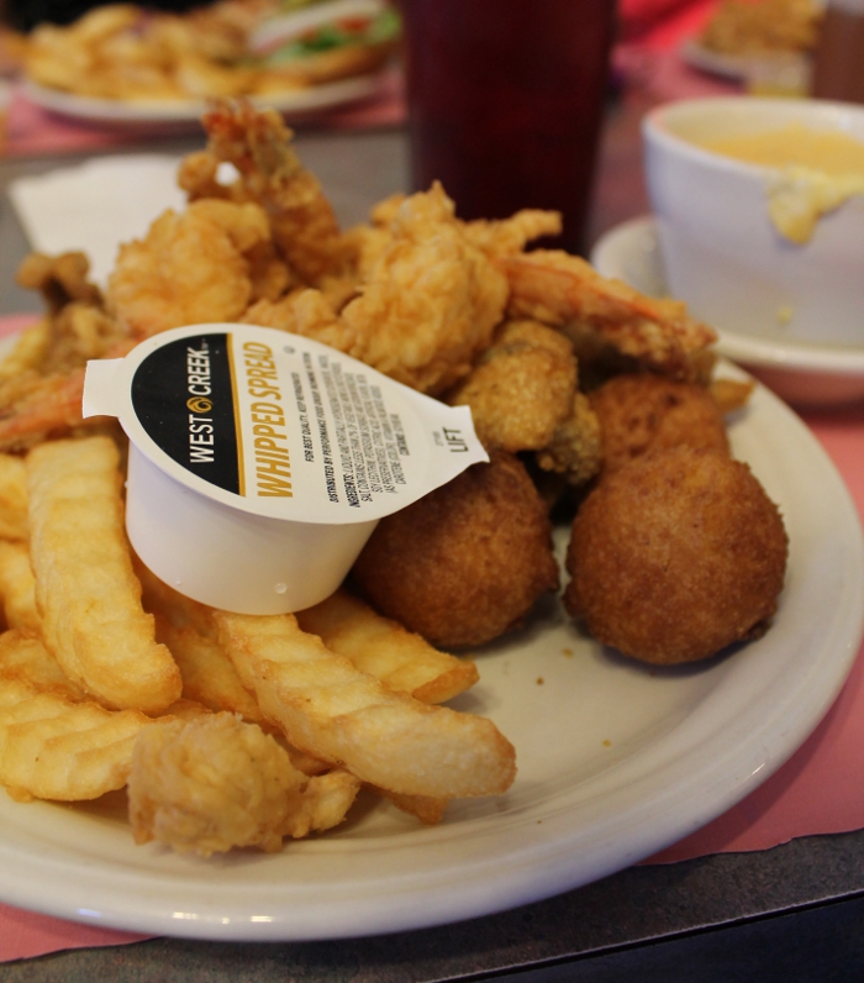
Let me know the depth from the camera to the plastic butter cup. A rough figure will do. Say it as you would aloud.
two hundred one millimetres
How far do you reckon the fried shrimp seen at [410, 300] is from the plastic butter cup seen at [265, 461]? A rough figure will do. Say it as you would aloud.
forty-seven millimetres
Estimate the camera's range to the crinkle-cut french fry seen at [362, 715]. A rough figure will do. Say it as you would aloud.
one hundred eighty-two millimetres
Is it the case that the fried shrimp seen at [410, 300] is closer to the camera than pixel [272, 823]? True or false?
false
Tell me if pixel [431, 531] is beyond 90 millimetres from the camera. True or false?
true
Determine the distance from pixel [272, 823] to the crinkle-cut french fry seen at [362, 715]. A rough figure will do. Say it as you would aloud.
twenty millimetres
